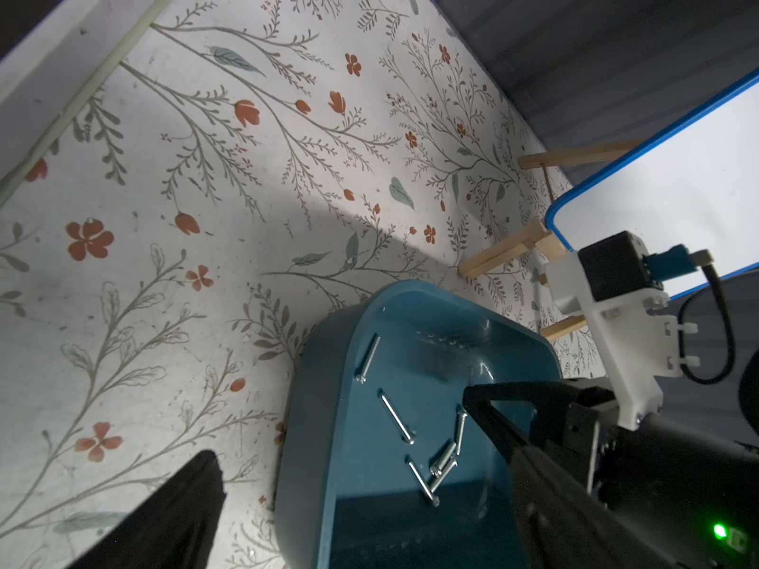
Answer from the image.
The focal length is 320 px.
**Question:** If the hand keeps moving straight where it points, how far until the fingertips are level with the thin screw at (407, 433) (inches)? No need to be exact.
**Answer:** ~4 inches.

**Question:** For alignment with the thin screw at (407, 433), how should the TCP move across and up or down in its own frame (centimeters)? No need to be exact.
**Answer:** Right by 3 centimeters, down by 10 centimeters.

